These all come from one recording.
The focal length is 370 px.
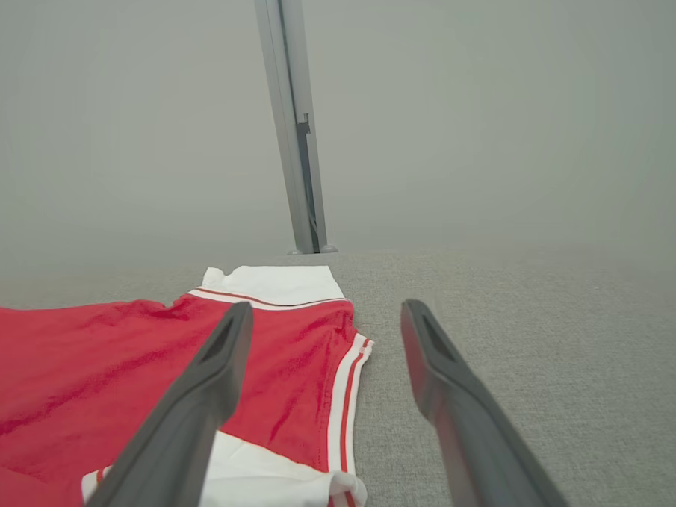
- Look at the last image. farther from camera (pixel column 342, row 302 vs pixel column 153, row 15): Pixel column 153, row 15
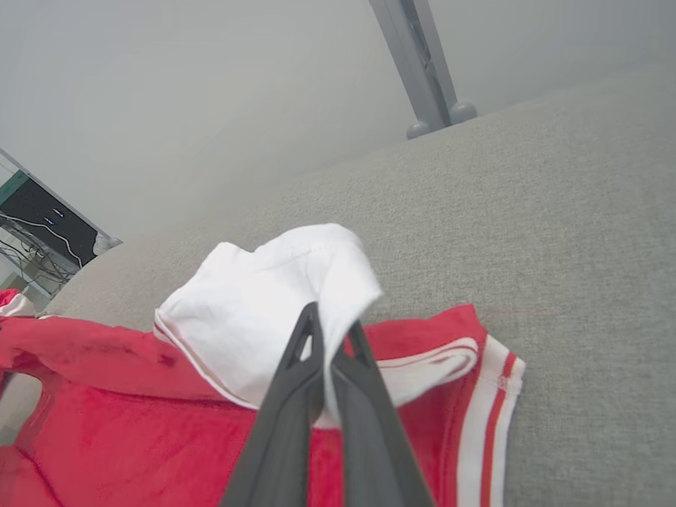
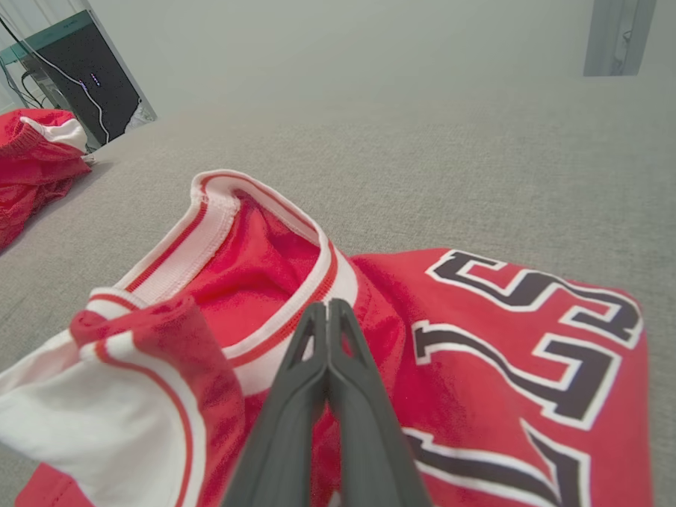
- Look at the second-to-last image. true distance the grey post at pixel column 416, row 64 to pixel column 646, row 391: 21.5 in
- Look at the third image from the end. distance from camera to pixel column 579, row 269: 15.4 in
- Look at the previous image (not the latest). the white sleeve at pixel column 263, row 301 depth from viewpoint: 5.2 in
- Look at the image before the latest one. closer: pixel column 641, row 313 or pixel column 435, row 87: Pixel column 641, row 313
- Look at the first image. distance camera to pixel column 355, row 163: 27.7 in
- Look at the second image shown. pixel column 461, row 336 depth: 6.3 in
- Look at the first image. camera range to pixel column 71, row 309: 14.0 in
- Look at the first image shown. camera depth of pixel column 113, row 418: 9.1 in
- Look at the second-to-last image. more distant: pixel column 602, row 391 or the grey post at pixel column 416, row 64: The grey post at pixel column 416, row 64
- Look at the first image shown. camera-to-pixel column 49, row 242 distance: 30.7 in
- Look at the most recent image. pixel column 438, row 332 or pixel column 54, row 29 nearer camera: Pixel column 438, row 332
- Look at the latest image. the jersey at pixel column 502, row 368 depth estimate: 3.9 in
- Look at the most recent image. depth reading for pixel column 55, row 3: 88.7 in
